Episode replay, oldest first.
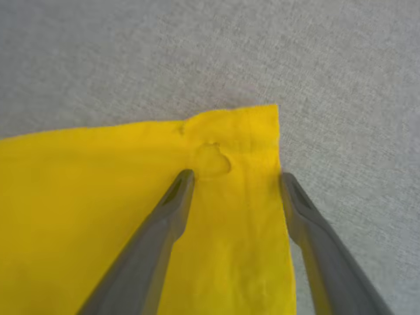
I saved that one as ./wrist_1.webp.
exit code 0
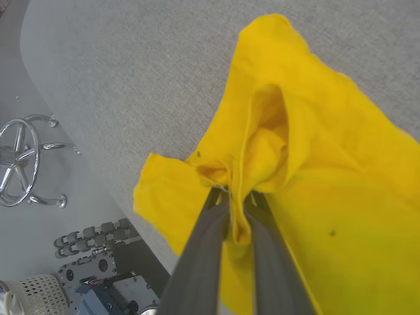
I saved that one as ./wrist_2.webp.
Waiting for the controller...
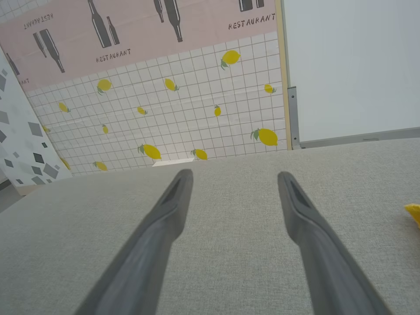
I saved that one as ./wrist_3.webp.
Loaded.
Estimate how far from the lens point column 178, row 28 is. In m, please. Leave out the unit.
0.839
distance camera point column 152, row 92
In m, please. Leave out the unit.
0.981
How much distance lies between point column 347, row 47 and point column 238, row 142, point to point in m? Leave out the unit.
0.614
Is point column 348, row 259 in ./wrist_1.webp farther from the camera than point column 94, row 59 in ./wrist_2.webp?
no
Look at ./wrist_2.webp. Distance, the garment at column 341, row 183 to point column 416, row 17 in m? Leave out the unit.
0.098
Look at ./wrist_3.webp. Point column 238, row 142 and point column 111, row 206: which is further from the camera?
point column 238, row 142
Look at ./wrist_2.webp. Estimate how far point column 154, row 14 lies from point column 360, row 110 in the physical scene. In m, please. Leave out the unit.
0.170
